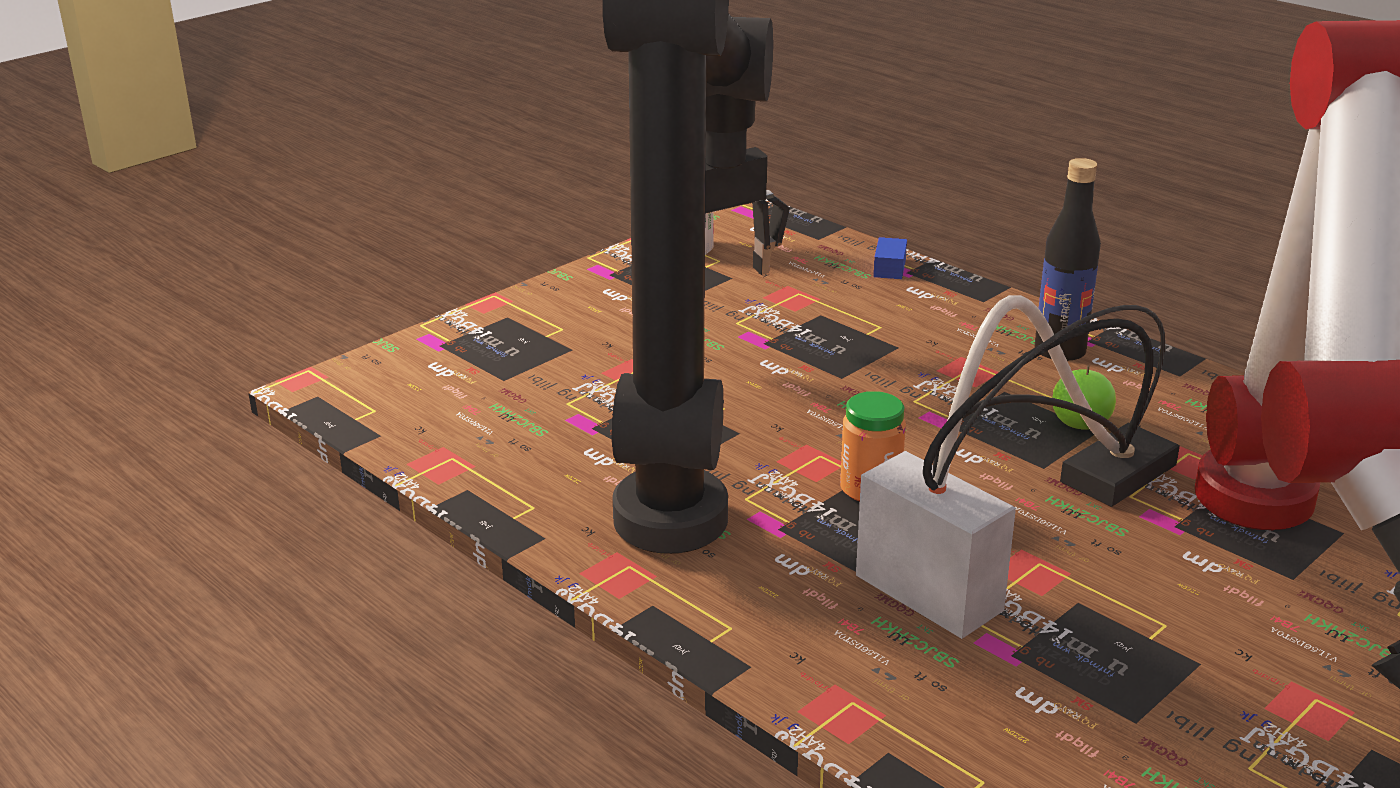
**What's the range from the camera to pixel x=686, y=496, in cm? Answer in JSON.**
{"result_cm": 146}

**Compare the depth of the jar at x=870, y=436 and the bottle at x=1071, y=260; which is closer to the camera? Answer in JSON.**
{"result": "jar"}

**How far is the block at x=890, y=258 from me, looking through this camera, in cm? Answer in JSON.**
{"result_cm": 197}

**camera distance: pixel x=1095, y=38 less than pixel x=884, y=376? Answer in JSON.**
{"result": false}

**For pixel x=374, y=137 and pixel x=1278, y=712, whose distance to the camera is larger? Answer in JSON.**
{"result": "pixel x=374, y=137"}

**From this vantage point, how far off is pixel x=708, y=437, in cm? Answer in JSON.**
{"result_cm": 141}

